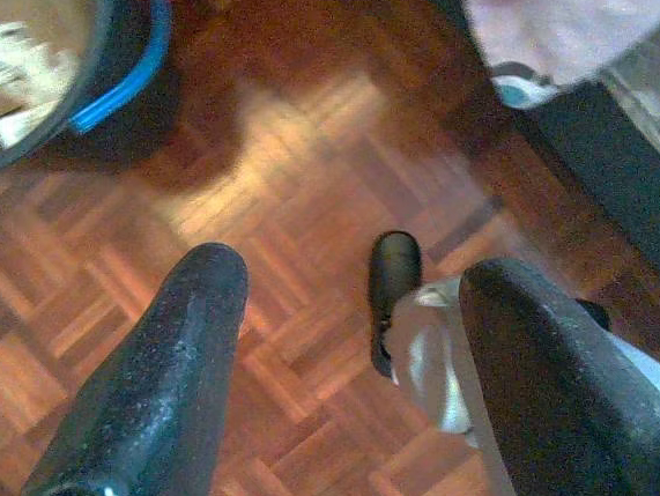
> In three-dimensional space, how far apart are the parquet floor at (295, 147) and the surface at (105, 15) (cm)?
Somewhere around 33 cm.
> In three-dimensional space, how far apart are the surface at (59, 306) and the surface at (494, 337) (cm)?
Somewhere around 72 cm.
> In three-dimensional space, how far apart are the surface at (317, 330) and the surface at (305, 228) (cm)?
Somewhere around 15 cm.
> In three-dimensional space, how far apart are the surface at (576, 445) and the surface at (523, 137) (cm)?
Somewhere around 64 cm.
> Give the depth of the parquet floor at (295, 147) relative to the camera. (in cm)
It's roughly 65 cm from the lens.
